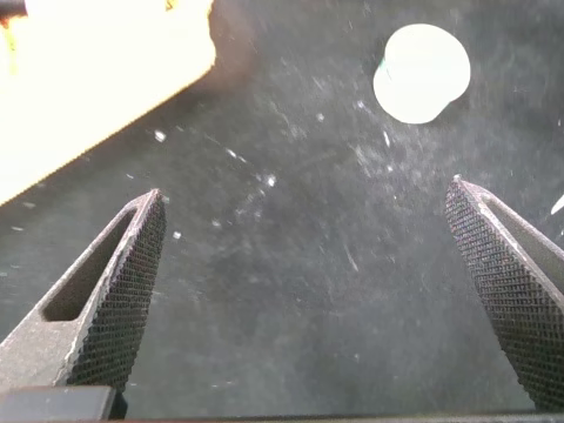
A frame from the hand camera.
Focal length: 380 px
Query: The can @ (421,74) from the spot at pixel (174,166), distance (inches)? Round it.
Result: 8 inches
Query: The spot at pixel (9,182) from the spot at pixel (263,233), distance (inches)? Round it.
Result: 7 inches
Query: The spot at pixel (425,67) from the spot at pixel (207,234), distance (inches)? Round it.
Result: 8 inches
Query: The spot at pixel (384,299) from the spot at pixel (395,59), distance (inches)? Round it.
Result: 7 inches
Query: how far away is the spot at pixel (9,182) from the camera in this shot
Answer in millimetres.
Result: 247 millimetres
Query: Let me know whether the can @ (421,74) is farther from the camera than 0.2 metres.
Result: yes
